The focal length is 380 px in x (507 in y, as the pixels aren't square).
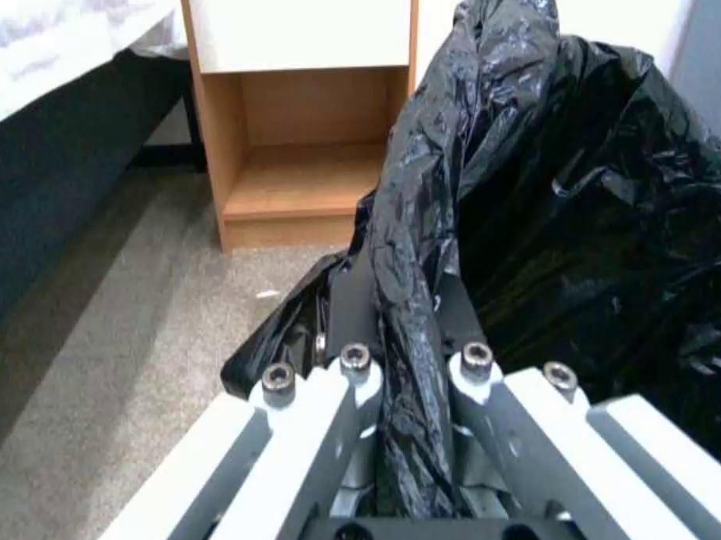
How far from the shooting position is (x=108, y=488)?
1.524ft

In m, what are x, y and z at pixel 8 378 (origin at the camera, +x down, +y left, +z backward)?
(0.126, 0.547, -0.578)

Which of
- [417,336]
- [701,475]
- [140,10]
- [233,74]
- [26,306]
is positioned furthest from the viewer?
[233,74]

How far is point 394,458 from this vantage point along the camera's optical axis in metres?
0.088

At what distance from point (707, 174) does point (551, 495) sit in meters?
0.175

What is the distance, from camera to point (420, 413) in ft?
0.283

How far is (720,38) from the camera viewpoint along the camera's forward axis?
94.6cm

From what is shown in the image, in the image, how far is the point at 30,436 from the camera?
51.1 cm

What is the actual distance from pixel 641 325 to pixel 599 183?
7.3cm

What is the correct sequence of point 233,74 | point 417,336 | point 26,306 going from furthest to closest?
point 233,74
point 26,306
point 417,336

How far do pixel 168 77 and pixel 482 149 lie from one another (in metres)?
0.834

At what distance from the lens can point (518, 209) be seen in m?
0.181

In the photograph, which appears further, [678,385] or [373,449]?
[678,385]

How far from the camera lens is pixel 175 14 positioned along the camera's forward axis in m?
0.670

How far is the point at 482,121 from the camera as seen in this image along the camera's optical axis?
0.127 meters

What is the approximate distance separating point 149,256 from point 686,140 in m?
0.866

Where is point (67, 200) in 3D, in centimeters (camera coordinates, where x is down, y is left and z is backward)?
(-6.5, 36.4, -46.4)

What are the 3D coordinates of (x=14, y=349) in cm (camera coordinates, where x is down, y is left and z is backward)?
(9.9, 57.4, -61.8)

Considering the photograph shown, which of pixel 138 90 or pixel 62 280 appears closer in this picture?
pixel 138 90

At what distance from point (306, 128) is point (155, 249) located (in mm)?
444

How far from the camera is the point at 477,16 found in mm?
138

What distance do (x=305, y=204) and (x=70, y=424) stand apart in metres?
0.482

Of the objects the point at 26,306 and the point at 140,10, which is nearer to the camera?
the point at 140,10
